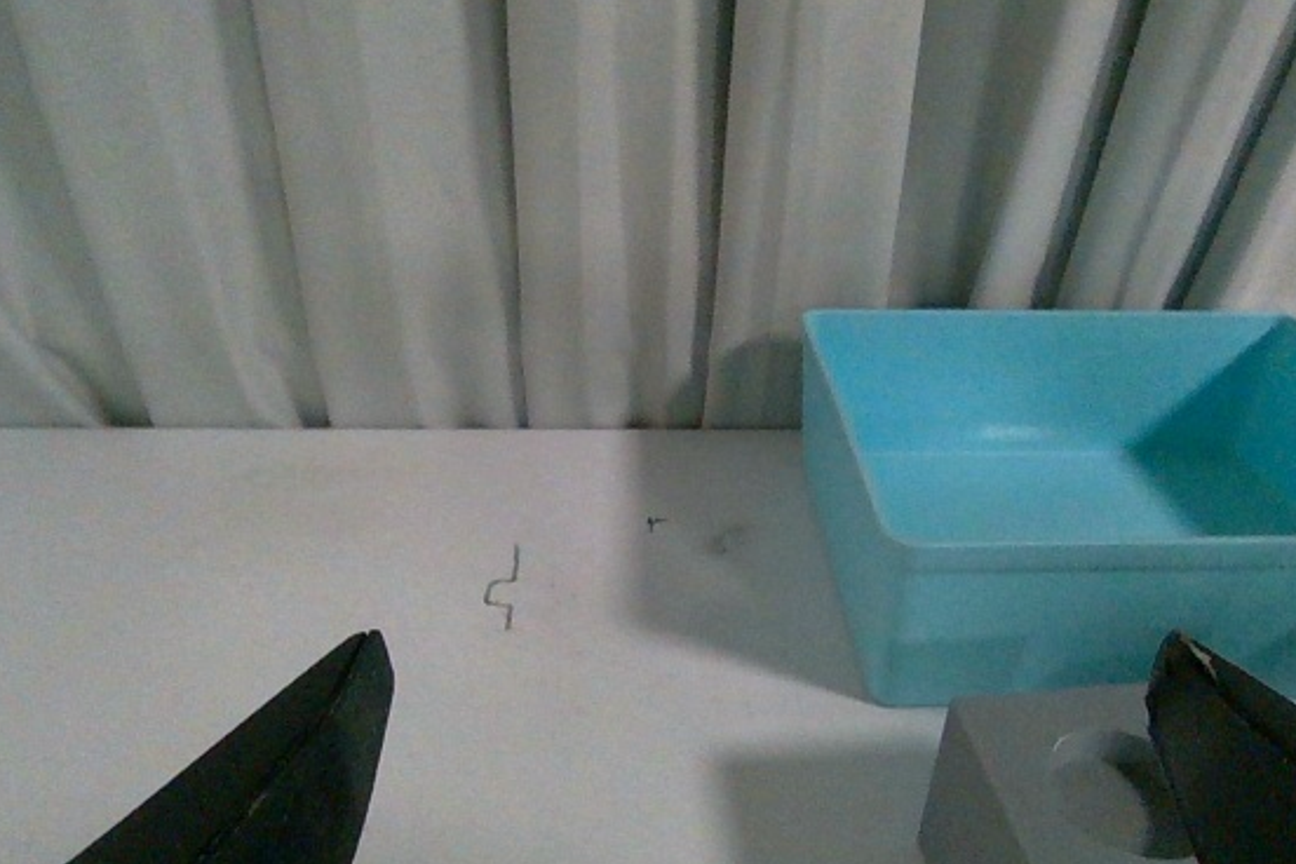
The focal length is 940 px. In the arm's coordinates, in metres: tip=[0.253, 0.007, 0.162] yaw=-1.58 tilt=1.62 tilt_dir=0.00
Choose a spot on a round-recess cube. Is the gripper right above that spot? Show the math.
Round-recess cube: at (1043, 841)
Spot straight below the gripper: below the picture
Gap right in the picture ≈ 0.110 m
Gap up in the picture ≈ 0.112 m
Picture right, in the arm's axes = (cos(yaw), sin(yaw)) = (cos(-1.58), sin(-1.58)) = (-0.009, -1.000)
Picture up, in the arm's axes = (-sin(yaw), cos(yaw)) = (1.000, -0.009)
Move = gap right · picture right + gap up · picture up = 0.110 · (-0.009, -1.000) + 0.112 · (1.000, -0.009) = (0.111, -0.111) m
Goal = tip + move = (0.253, 0.007) + (0.111, -0.111) = (0.364, -0.104) m
Length of the move = √(0.111² + (-0.111)²) = 0.157 m
Lined up (within 0.02 m)? 0.157 ≥ 0.02, so no
